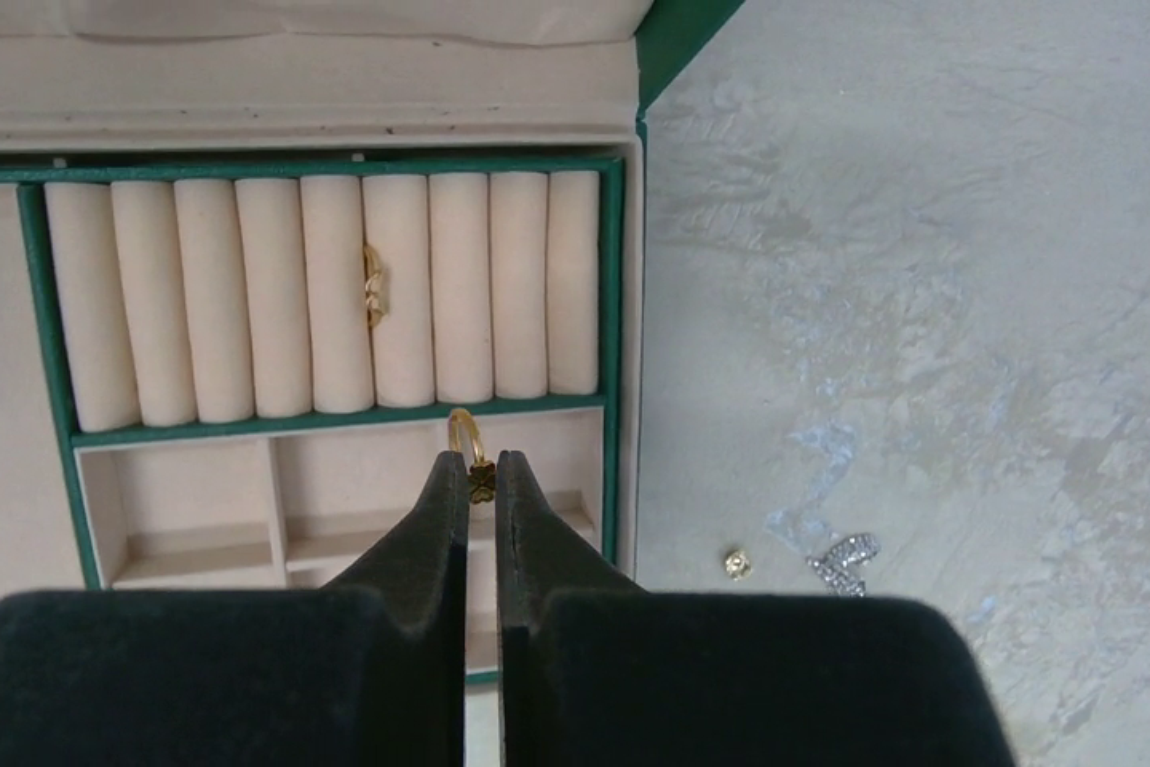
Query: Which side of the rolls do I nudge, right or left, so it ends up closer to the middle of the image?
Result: Left
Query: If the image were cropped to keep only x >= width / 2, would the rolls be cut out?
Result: Yes
